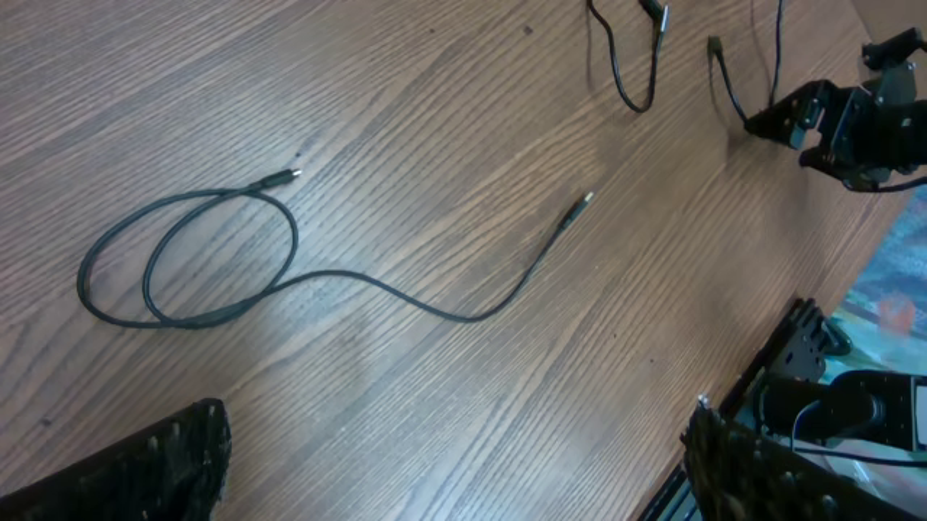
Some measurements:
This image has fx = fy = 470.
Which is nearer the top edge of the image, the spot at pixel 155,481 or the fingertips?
The fingertips
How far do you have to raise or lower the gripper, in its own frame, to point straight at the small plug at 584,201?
8.5 centimeters down
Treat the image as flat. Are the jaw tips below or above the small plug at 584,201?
Below
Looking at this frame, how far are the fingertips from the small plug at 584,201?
Approximately 41.7 centimeters
